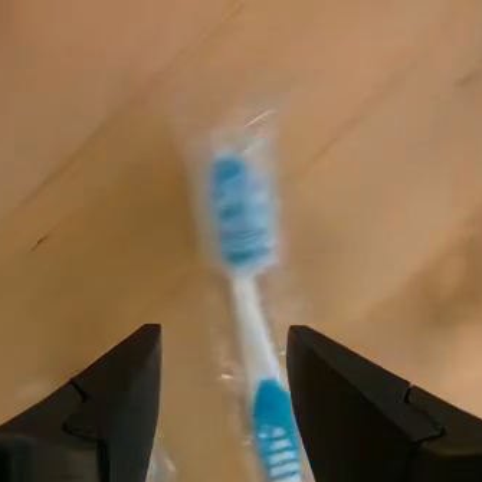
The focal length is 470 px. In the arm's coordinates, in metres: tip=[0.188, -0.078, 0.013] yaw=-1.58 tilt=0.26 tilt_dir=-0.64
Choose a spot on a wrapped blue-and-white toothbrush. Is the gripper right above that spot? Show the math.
Wrapped blue-and-white toothbrush: at (241, 274)
Spot straight below the gripper: (200, 316)
Gap right in the picture ≈ 0.012 m
Gap up in the picture ≈ 0.012 m
Picture right, in the arm's axes = (cos(yaw), sin(yaw)) = (cos(-1.58), sin(-1.58)) = (-0.009, -1.000)
Picture up, in the arm's axes = (-sin(yaw), cos(yaw)) = (1.000, -0.009)
Move = gap right × picture right + gap up × picture up = 0.012 × (-0.009, -1.000) + 0.012 × (1.000, -0.009) = (0.012, -0.012) m
Target = tip + move = (0.188, -0.078) + (0.012, -0.012) = (0.200, -0.090) m
Length of the move = √(0.012² + (-0.012)²) = 0.017 m
Lined up (within 0.02 m)? 0.017 < 0.02, so yes
